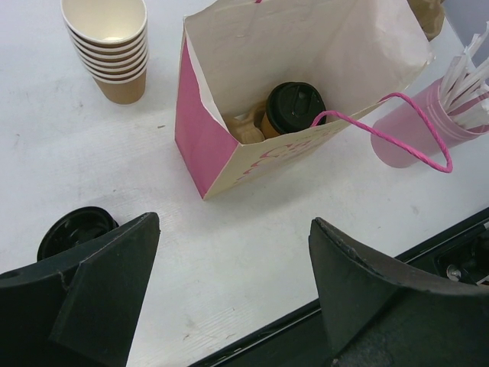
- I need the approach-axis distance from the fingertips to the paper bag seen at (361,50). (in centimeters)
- ~25.6 centimeters.
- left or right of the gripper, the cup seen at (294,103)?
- Right.
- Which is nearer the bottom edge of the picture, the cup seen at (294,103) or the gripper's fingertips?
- The gripper's fingertips.
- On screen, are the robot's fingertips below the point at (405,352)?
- No.
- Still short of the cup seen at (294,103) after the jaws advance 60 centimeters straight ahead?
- No.
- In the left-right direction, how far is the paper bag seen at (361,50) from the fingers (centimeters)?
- Right 13.5 centimeters.
